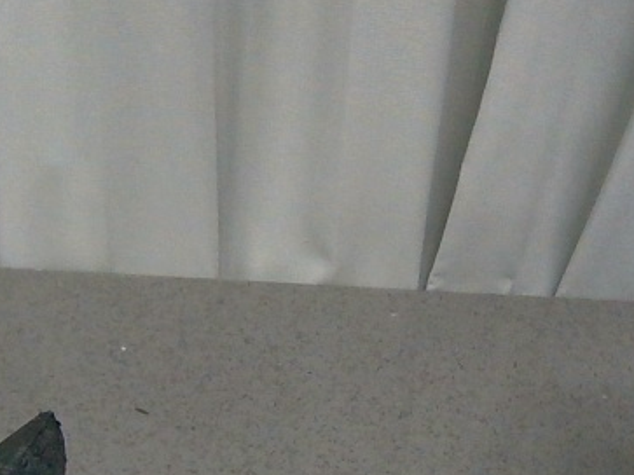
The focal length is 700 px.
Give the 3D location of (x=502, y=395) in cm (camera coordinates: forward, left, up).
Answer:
(54.0, -14.4, -12.3)

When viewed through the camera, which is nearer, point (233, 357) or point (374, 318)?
point (233, 357)

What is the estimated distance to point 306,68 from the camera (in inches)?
22.42

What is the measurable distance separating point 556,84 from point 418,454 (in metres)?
0.314

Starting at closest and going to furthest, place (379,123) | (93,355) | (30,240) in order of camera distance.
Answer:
(93,355) < (379,123) < (30,240)

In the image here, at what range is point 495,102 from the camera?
0.567 m

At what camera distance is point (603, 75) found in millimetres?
589

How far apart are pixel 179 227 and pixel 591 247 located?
1.229 feet

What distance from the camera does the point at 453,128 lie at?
0.599 m

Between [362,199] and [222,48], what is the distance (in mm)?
172

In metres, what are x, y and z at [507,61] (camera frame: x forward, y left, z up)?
(0.553, -0.144, 0.132)

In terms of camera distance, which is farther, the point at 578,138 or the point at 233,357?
the point at 578,138

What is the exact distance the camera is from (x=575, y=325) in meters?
0.636

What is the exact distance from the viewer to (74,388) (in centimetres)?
50.3

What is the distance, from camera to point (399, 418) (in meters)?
0.504

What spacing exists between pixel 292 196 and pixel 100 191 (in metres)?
0.170

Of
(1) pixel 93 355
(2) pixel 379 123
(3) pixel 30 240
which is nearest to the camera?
(1) pixel 93 355

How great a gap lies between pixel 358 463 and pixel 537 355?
0.212m

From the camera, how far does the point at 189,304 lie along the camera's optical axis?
613 millimetres

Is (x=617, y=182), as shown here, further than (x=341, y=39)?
Yes

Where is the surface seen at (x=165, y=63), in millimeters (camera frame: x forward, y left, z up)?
(562, 120, 136)

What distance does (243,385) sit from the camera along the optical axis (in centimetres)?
52.3

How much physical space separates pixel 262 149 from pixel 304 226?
80mm
